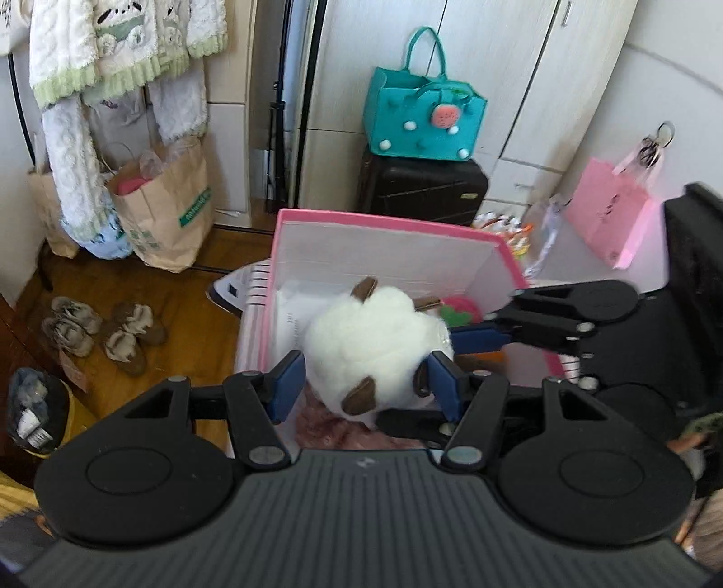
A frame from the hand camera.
Depth comparison of the spot at [454, 330] and the spot at [190, 126]: the farther is the spot at [190, 126].
Depth comparison of the spot at [594, 348] and the spot at [523, 265]: the farther is the spot at [523, 265].
Depth comparison of the spot at [561, 304] and the spot at [116, 393]: the farther is the spot at [116, 393].
From where the picture was taken, the spot at [329, 260] is about 30.1 cm away.
The spot at [329, 260] lies at a distance from the spot at [523, 265] of about 126.6 cm.
The 3D distance between the spot at [190, 126] and the spot at [561, 304] comes to 106.7 cm.
The distance of the spot at [594, 348] from the spot at [116, 393] is about 112.2 cm.
